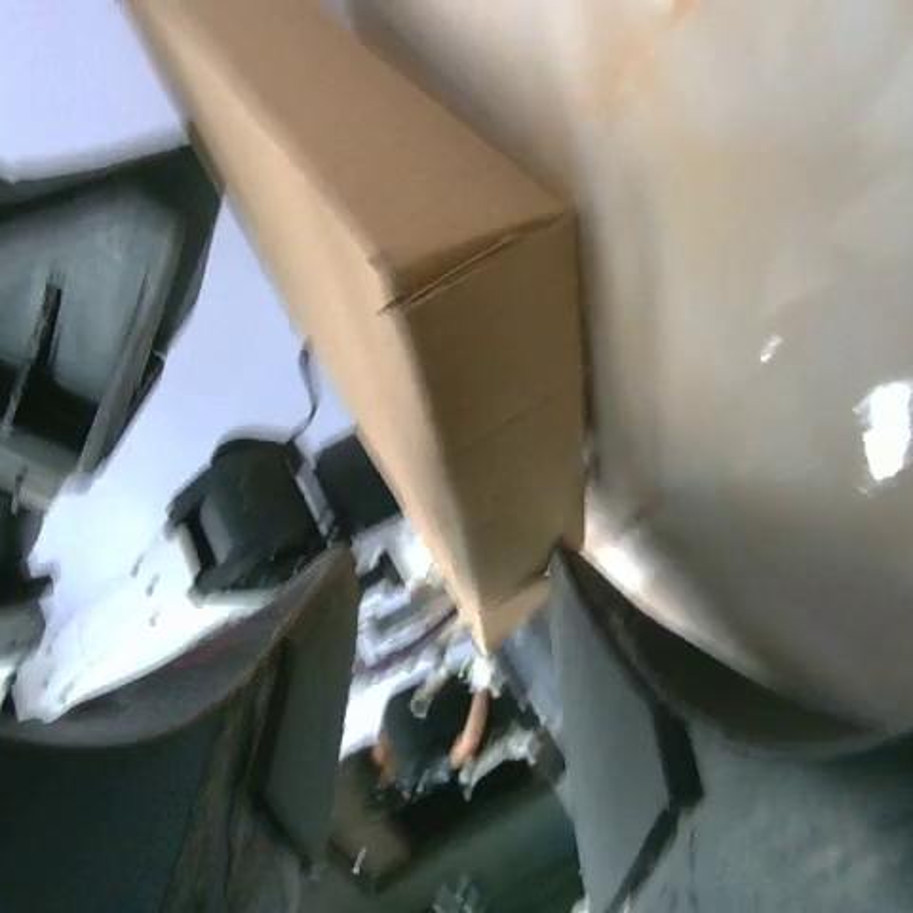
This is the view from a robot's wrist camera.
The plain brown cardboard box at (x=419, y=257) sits 7.9 cm from the gripper's fingertips.
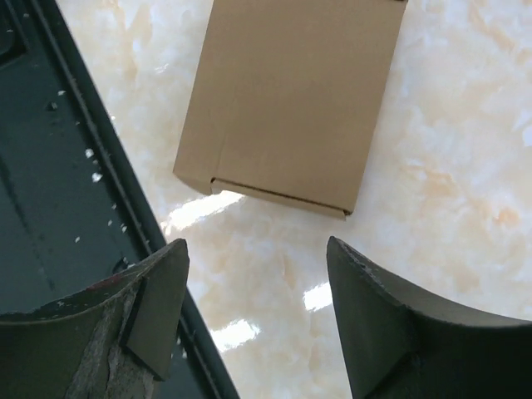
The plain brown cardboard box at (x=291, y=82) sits 9.7 cm from the gripper's fingertips.
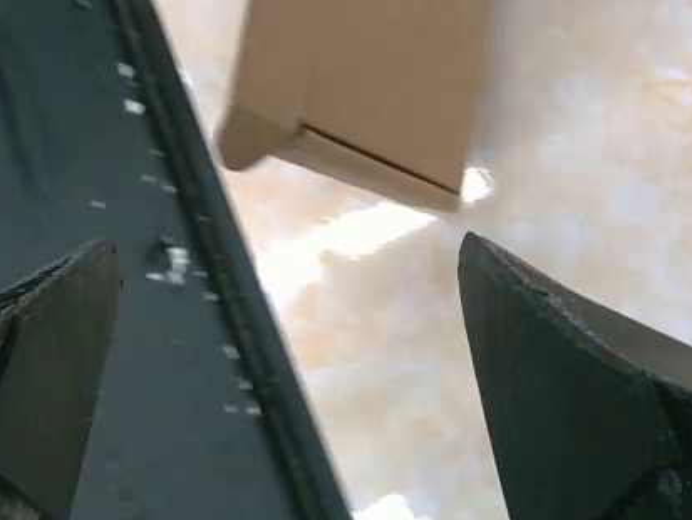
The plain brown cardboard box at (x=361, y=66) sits 5.5 cm from the gripper's fingertips.
